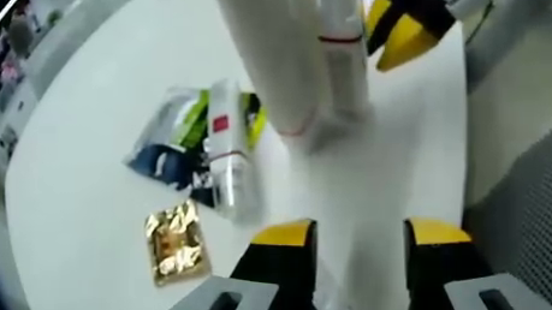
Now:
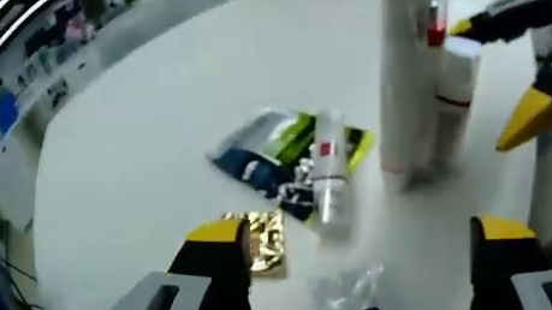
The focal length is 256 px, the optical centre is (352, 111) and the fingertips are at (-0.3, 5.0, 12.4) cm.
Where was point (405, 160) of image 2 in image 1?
[298, 117]
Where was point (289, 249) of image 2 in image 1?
[206, 241]
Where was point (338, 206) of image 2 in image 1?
[239, 184]
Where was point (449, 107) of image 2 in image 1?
[335, 47]
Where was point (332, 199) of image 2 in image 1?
[233, 178]
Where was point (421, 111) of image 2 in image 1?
[297, 57]
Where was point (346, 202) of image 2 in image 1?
[248, 178]
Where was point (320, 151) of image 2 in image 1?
[213, 128]
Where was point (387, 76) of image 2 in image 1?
[230, 24]
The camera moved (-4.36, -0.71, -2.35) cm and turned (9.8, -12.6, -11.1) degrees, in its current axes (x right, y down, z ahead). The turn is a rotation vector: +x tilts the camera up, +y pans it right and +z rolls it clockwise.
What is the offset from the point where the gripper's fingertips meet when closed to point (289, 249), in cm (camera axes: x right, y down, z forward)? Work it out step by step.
Same point in image 1: (206, 241)
Lens distortion: too large to triangulate
Depth by eye ~ 17.9 cm
Right of the camera ~ -5.0 cm
Down from the camera ~ 11.0 cm
From the fingertips = (right, down, depth) - fingertips = (-5.0, 11.0, 17.9) - (-0.3, 5.0, 12.4) = (-4.7, 6.0, 5.5) cm
Would closing now pinch that exact spot? no
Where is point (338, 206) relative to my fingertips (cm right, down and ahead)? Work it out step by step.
Same point in image 1: (239, 184)
Lens distortion: too large to triangulate
Depth by eye ~ 18.7 cm
Right of the camera ~ -1.0 cm
Down from the camera ~ 7.2 cm
From the fingertips = (right, down, depth) - fingertips = (-1.0, 7.2, 18.7) - (-0.3, 5.0, 12.4) = (-0.7, 2.2, 6.3) cm
Would closing now pinch that exact spot? no
